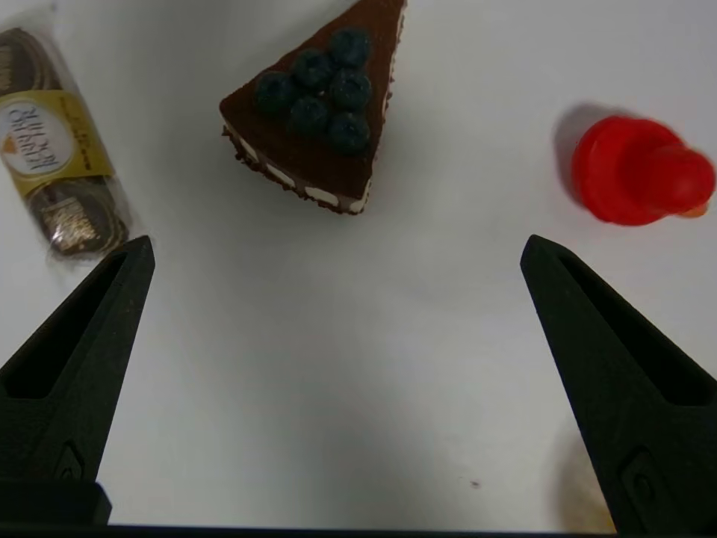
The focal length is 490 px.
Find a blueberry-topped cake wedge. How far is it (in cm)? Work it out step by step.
Location: (305, 113)
Opposite edges: (251, 80), (386, 109)
Apparent size = √((386 - 251)² + (109 - 80)²) = 138 px
Physical size ≈ 5.4 cm
Distance from the camera = focal length · physical size / apparent size = 490 · 5.4 / 138 = 19.2 cm
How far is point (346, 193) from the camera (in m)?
0.19
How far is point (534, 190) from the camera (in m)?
0.23
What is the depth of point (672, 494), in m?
0.07
